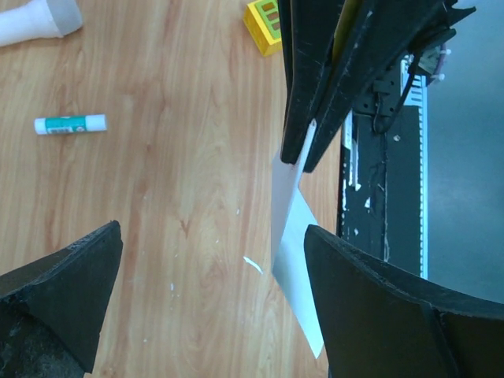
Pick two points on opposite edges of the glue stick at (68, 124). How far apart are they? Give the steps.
Physical size ≈ 8.4 cm
Endpoints: (34, 126), (105, 122)
Size in the image = √((105 - 34)² + (126 - 122)²) = 71 px
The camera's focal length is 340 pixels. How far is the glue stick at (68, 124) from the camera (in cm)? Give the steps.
Distance = focal length · physical size / size in the image = 340 · 8.4 / 71 = 40.2 cm
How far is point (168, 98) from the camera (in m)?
0.448
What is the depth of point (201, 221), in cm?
43.6
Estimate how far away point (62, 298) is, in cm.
9.1
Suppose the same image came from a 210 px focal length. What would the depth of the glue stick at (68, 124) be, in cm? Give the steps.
Distance = focal length · physical size / size in the image = 210 · 8.4 / 71 = 24.8 cm
